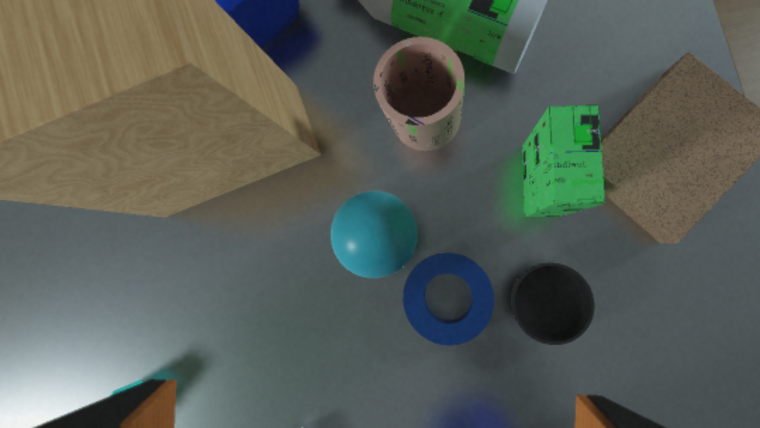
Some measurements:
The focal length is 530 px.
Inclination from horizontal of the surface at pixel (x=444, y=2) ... 24°
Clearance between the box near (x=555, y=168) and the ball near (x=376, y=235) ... 0.07 m
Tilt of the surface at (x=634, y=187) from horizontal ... 0°
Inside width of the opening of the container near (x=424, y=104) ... 0.04 m
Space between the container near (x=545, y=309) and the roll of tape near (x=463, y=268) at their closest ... 0.01 m
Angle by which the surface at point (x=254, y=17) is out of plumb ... 0°
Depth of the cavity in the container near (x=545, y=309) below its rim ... 0.02 m
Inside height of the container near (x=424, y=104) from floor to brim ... 0.08 m
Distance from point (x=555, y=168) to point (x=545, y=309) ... 0.13 m
